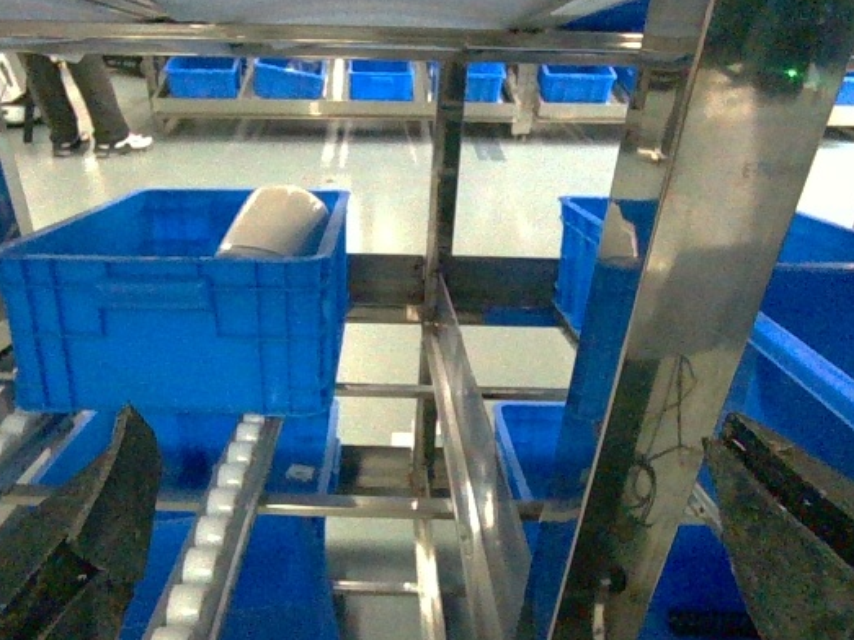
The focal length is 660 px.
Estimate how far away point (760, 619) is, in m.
0.09
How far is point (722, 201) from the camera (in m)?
0.18
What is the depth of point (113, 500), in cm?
8.7
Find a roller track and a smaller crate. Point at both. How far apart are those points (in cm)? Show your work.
Roller track: at (219, 529), depth ~ 51.0 cm
Smaller crate: at (170, 301), depth ~ 61.0 cm
Offset in the image plane ~ 19.1 cm
Depth offset = 61.0 - 51.0 = 10.0 cm
Total distance = sqrt(offset in the image plane**2 + depth offset**2) = sqrt(19.1**2 + 10.0**2) = 21.6 cm
